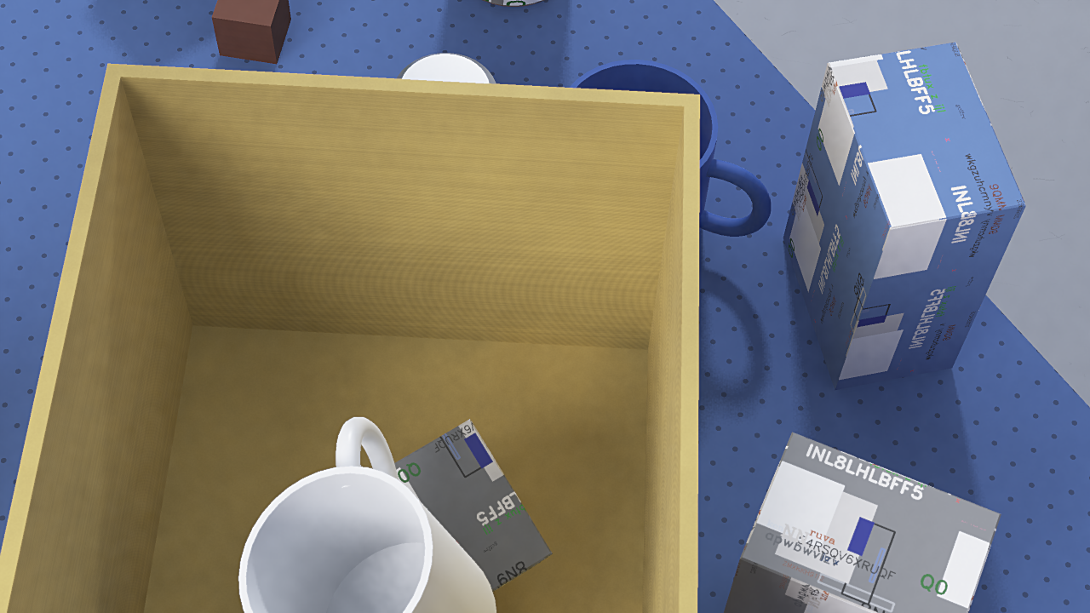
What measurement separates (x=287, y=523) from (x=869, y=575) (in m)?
0.240

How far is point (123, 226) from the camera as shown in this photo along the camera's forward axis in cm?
80.2

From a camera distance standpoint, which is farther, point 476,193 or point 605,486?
point 605,486

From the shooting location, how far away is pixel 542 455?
0.935 meters

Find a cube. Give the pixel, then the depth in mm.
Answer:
[251,28], 1040 mm

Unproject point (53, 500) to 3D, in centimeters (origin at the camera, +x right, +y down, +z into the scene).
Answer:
(-19.5, 7.7, 71.1)

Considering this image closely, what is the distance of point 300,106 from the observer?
0.796 m

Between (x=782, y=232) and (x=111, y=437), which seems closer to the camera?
(x=111, y=437)

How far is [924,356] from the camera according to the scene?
94.9 centimetres

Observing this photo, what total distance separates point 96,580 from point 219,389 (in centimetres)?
18.1

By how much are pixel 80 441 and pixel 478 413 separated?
254mm

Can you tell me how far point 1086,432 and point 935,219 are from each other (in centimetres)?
19.6

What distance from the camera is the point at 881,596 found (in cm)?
73.2

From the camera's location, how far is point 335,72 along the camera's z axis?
1.063 metres

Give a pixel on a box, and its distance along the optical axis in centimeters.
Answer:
(898,214), 82.9 centimeters

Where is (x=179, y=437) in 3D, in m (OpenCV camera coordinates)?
(-0.191, 0.068, 0.935)

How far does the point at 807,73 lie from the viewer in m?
2.057

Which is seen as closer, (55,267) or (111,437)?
(111,437)

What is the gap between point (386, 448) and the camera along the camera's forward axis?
0.779 metres
